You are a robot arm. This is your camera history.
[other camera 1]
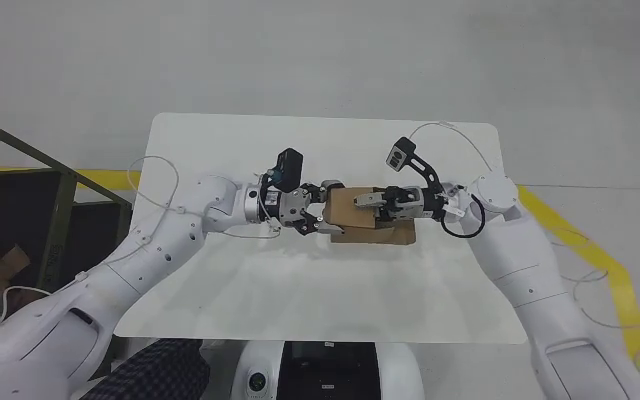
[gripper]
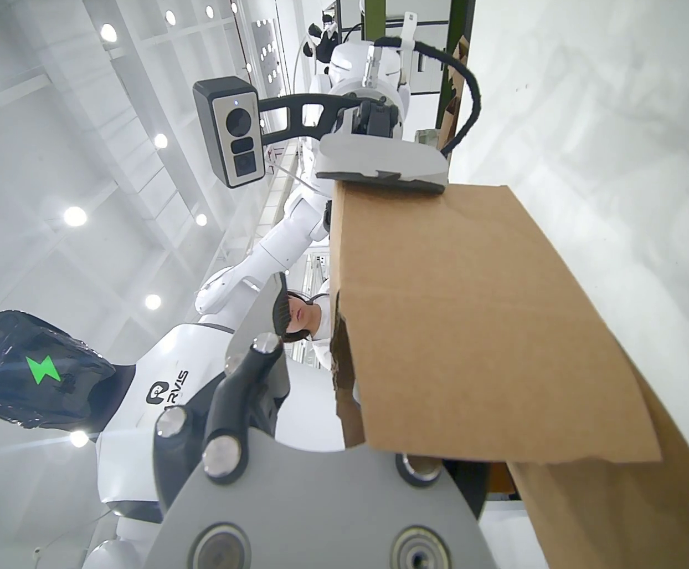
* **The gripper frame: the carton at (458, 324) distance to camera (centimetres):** 7.2
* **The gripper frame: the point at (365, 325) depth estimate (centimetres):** 7.1
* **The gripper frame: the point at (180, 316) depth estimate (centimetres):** 444.0
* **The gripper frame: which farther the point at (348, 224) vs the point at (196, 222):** point at (196, 222)
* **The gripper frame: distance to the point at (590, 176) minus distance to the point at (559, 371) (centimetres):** 16.6
